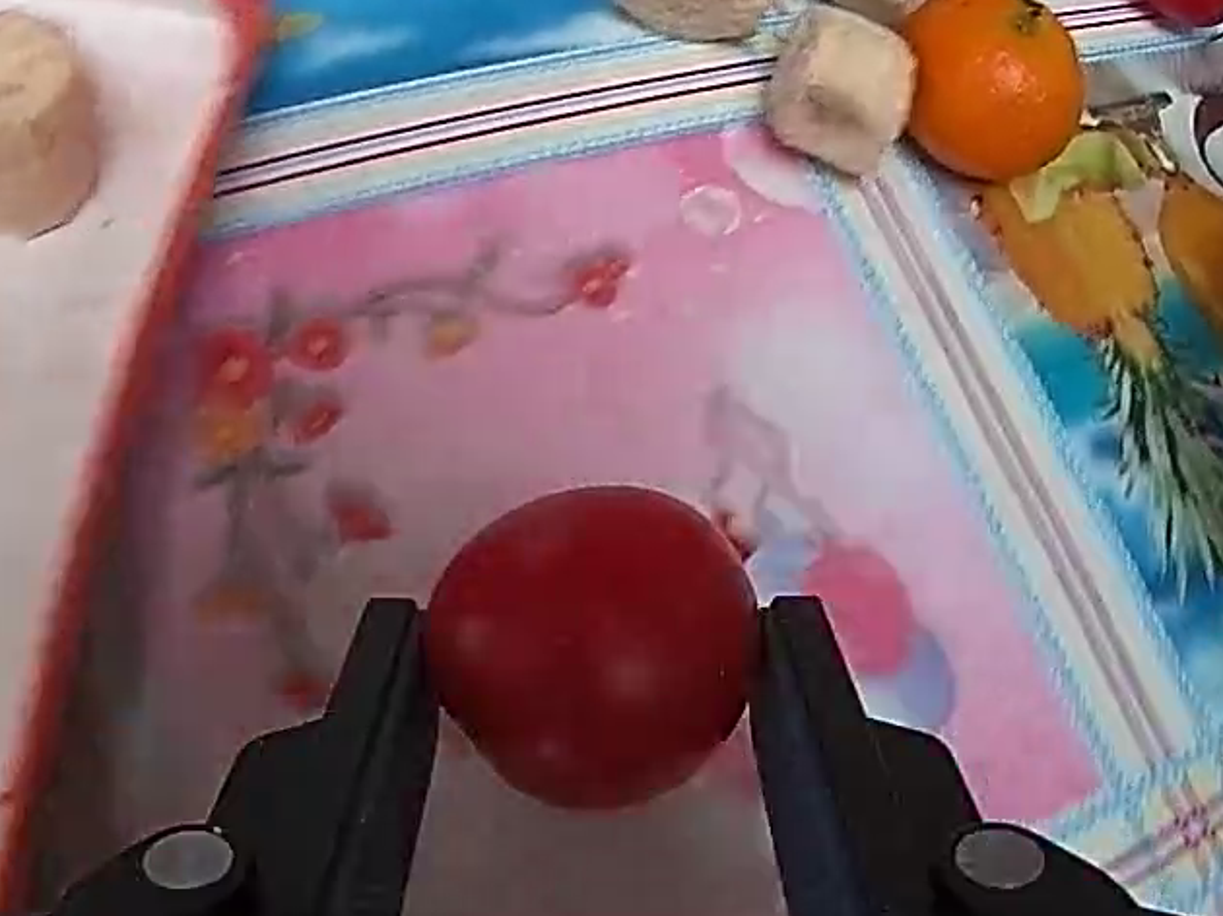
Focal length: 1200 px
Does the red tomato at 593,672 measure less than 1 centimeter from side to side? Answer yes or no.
No

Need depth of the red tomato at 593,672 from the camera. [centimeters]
Estimated at 10.2 centimeters.

